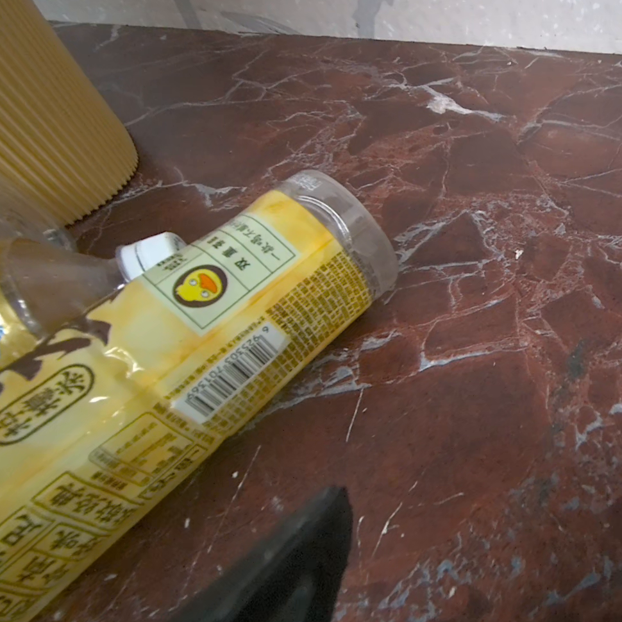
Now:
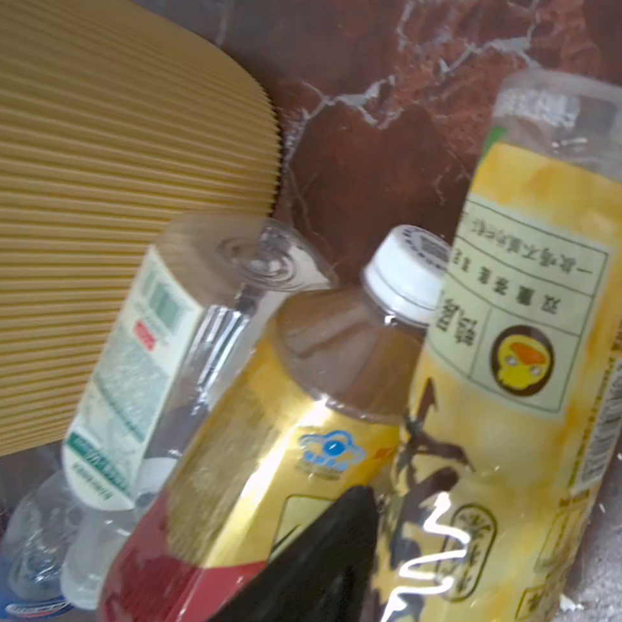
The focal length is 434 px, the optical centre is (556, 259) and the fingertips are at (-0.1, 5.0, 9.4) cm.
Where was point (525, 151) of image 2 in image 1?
[281, 193]
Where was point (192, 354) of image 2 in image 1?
out of view
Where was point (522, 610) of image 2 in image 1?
[44, 494]
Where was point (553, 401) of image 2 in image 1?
[204, 320]
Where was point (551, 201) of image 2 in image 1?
[278, 215]
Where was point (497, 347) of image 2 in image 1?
[189, 273]
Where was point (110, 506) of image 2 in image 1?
out of view
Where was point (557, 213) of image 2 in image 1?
[277, 222]
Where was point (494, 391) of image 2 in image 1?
[166, 296]
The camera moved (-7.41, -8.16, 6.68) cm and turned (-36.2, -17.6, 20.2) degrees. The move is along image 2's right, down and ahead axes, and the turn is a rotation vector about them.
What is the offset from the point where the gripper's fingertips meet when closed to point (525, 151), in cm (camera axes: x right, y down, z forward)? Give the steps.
Same point in image 1: (281, 193)
Lens distortion: small
Without the rotation = (281, 193) rotated by (36.2, 17.6, -20.2) degrees = (341, -17)
Disparity in x = 341 - 525 = -184 px
Pixels from centre = 341 - 556 = -215 px
Depth = (focal length * move right - pixels from centre * move ahead) / disparity = (434 * (-7.41) - (-215) * 6.68) / (-184) = (-3215.94 - (-1436.2)) / (-184) = -1779.74 / (-184) = 9.7 cm
Right of the camera = (x - centre x) * depth / focal length = (525 - 556) * 9.7 / 434 = -0.7 cm
Down from the camera = (y - centre y) * depth / focal length = (151 - 259) * 9.7 / 434 = -2.4 cm
Offset = (right, down, depth) - fingertips = (-0.7, -2.4, 9.7) - (-0.1, 5.0, 9.4) = (-0.6, -7.4, 0.3) cm
Between the fingers? no
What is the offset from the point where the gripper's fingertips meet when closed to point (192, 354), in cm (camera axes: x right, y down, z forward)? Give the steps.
Same point in image 1: out of view, so can't triangulate
Depth by eye ~ 16.2 cm
Right of the camera ~ -13.6 cm
Down from the camera ~ 3.3 cm
Offset = (right, down, depth) - fingertips = (-13.6, 3.3, 16.2) - (-0.1, 5.0, 9.4) = (-13.5, -1.7, 6.8) cm
Between the fingers? no
